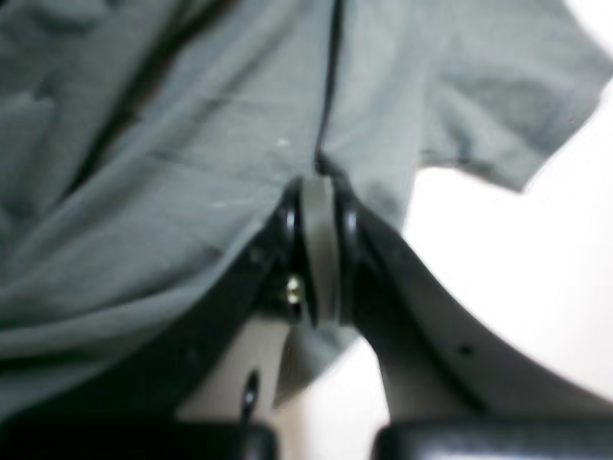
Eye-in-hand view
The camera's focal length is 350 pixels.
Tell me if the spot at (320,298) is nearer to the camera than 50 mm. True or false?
False.

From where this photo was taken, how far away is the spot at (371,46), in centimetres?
Roughly 19.0 cm.

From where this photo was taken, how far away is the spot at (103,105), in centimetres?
Roughly 16.3 cm.

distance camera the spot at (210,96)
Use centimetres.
Roughly 17.1 cm.

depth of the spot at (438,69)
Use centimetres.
Roughly 20.4 cm.

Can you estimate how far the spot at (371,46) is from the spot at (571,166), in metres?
Roughly 0.148 m.

